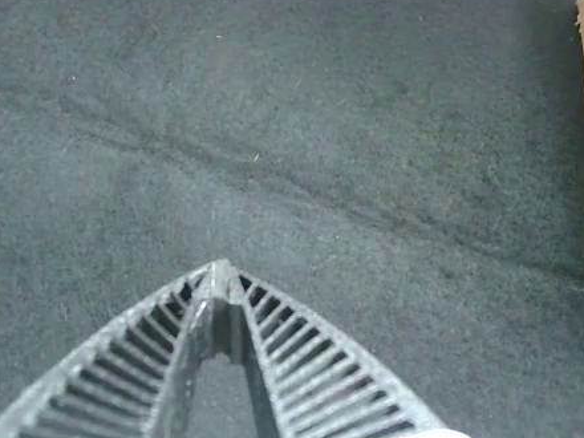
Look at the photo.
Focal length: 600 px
Which one is more in the foreground, the surface at (145, 366) or the surface at (194, 231)? the surface at (145, 366)
Report the depth value at the surface at (319, 428). about 9 centimetres
What's the z-distance of the surface at (578, 355) from the camera? about 27 centimetres
Under 10 centimetres from the camera, the surface at (365, 282)? no
For this image, determine the depth of the surface at (455, 243). about 29 centimetres
Camera-to-surface at (158, 145) range? about 30 centimetres
